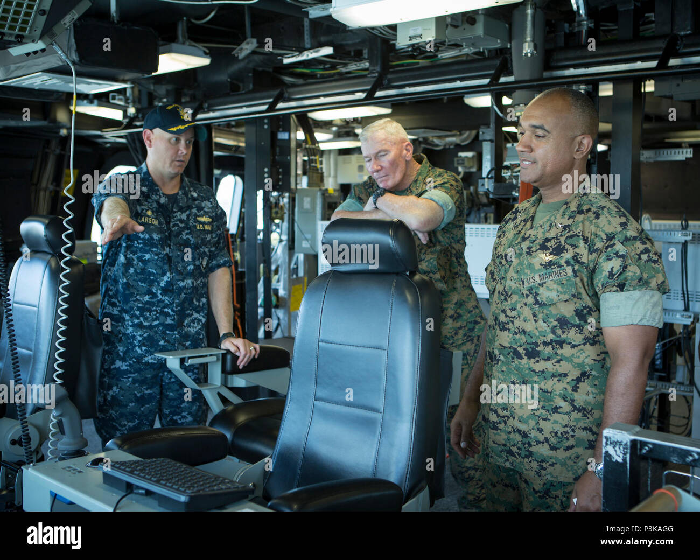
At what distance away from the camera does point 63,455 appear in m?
2.51

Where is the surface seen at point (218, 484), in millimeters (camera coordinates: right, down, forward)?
(-263, 408, 1267)

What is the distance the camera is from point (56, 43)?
7.80 ft

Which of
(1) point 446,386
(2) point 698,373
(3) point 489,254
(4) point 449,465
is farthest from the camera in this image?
(3) point 489,254

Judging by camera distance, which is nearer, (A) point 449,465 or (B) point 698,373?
(A) point 449,465

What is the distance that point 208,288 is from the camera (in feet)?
9.25

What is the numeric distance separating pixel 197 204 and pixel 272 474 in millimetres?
1313

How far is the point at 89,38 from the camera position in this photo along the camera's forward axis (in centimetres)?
296

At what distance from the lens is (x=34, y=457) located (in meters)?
2.46

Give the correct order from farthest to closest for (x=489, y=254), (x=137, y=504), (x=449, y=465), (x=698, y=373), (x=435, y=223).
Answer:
(x=489, y=254)
(x=698, y=373)
(x=449, y=465)
(x=435, y=223)
(x=137, y=504)

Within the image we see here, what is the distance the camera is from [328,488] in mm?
1337

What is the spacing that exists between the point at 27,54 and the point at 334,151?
7.64m

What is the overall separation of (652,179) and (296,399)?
29.1 ft

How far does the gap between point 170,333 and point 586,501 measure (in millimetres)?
1715

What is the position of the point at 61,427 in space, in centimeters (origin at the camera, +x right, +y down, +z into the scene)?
(-115, 59, 253)

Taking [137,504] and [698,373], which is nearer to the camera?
[137,504]

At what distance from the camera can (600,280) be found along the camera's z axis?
5.17 feet

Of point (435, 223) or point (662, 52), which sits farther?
point (662, 52)

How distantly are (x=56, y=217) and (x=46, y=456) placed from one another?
1.76 metres

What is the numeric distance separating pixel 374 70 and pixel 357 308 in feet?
9.02

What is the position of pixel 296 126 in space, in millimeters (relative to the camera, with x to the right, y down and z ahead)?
(-469, -1346, 5555)

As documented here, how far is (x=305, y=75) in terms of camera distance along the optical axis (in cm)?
625

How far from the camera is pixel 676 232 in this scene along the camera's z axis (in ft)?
13.0
